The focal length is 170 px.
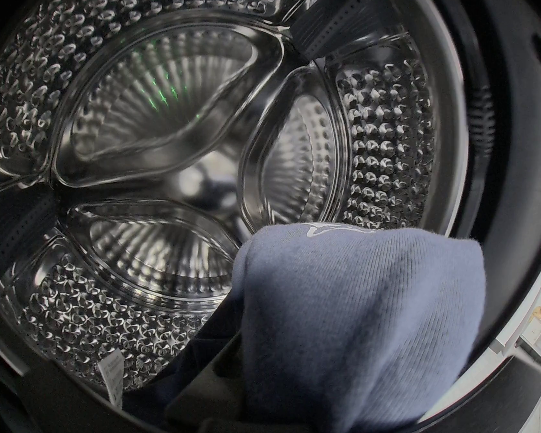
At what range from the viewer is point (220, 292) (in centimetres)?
26.9

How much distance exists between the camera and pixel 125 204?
0.195 m

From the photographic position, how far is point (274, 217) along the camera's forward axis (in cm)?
29.2

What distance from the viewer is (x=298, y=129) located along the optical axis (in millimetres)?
267

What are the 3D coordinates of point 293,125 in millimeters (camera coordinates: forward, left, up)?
(259, -37, 151)

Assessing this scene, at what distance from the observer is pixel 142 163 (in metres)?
0.182

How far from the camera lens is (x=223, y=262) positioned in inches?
10.78

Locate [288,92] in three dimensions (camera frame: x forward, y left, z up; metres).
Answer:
(0.224, -0.025, 0.190)

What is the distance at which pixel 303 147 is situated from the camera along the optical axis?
0.919 ft

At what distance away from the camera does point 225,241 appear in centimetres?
26.3

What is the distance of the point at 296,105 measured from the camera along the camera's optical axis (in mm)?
245
